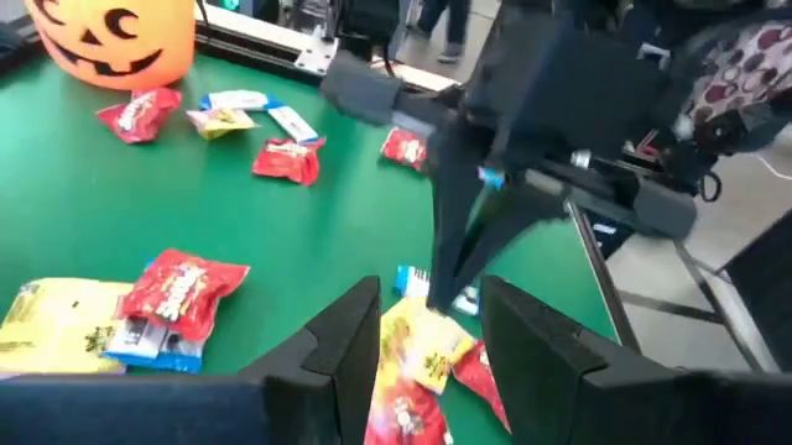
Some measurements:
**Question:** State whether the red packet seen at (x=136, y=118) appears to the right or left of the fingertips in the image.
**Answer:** left

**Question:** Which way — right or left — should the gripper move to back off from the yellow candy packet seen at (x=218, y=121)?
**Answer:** right

